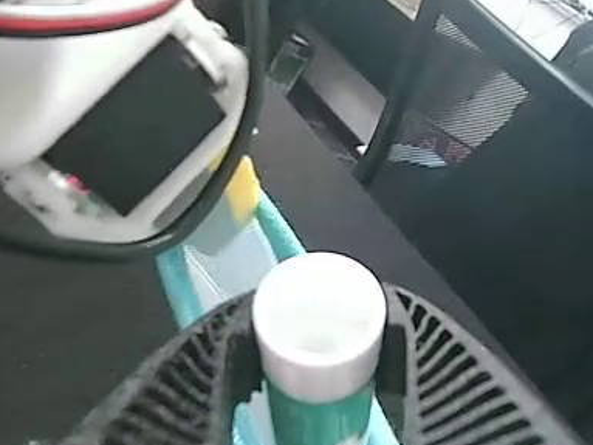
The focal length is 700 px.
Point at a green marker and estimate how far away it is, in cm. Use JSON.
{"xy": [319, 304], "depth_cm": 12.1}
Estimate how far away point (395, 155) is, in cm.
86.8
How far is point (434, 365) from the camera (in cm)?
10.7
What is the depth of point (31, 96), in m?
0.114
